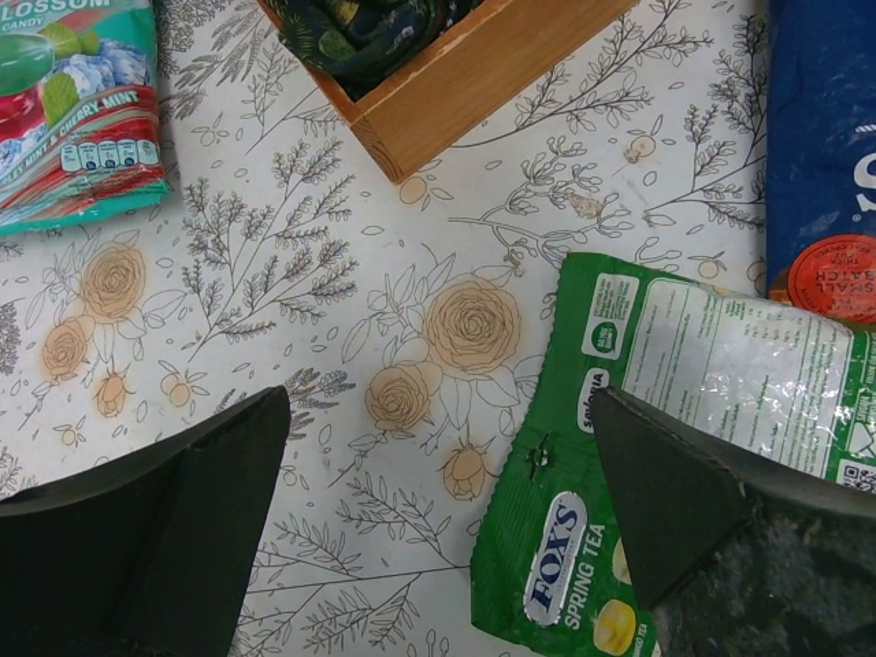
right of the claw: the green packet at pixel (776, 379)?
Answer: yep
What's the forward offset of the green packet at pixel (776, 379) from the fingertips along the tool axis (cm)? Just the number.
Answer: 0.8
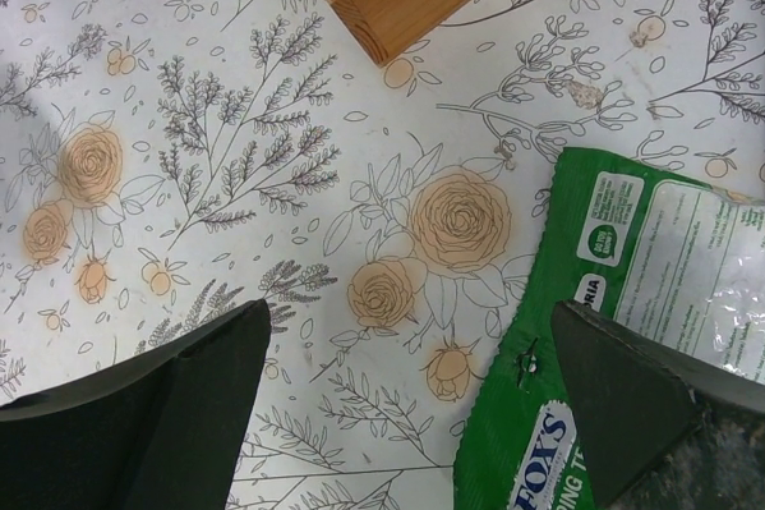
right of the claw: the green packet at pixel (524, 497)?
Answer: yep
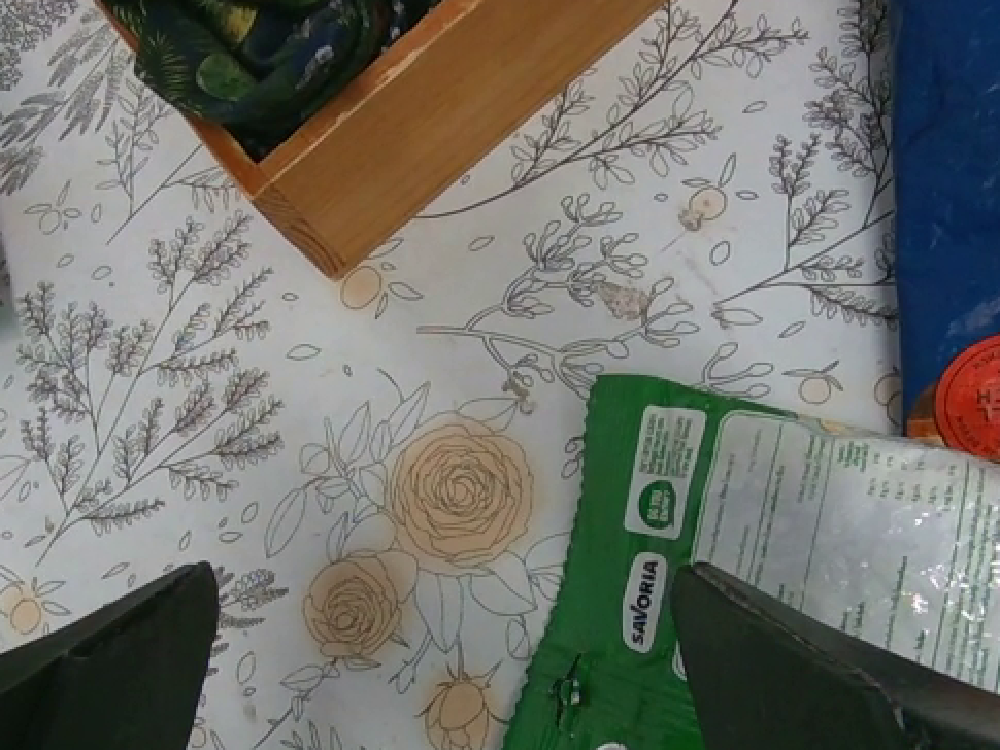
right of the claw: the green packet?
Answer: yep
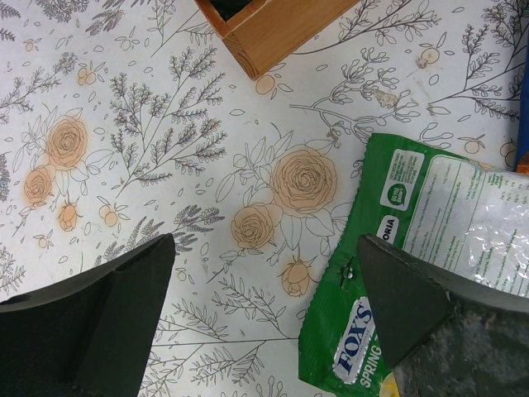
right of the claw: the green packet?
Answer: yep
